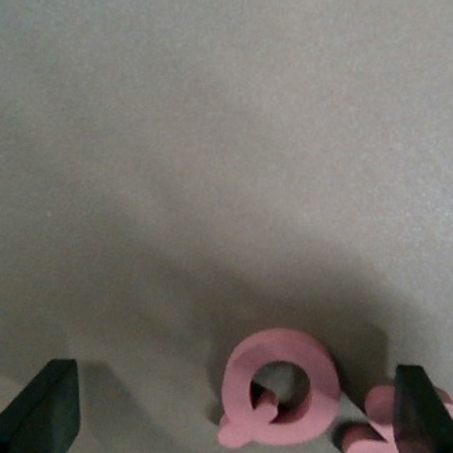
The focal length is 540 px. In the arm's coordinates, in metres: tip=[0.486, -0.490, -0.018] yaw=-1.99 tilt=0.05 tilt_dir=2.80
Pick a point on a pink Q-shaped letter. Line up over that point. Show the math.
Pink Q-shaped letter: pixel (250, 420)
Where the gripper would land: (238, 390)
Gap right in the picture ≈ 0.004 m
Gap up in the picture ≈ 0.000 m
Picture right, in the arm's axes = (cos(yaw), sin(yaw)) = (cos(-1.99), sin(-1.99)) = (-0.407, -0.913)
Picture up, in the arm's axes = (-sin(yaw), cos(yaw)) = (0.913, -0.407)
Move = gap right × picture right + gap up × picture up = 0.004 × (-0.407, -0.913) + 0.000 × (0.913, -0.407) = (-0.002, -0.004) m
New position = tip + move = (0.486, -0.490) + (-0.002, -0.004) = (0.484, -0.494) m
Length of the move = √((-0.002)² + (-0.004)²) = 0.004 m
Already lined up (within 0.02 m)? 0.004 < 0.02, so yes
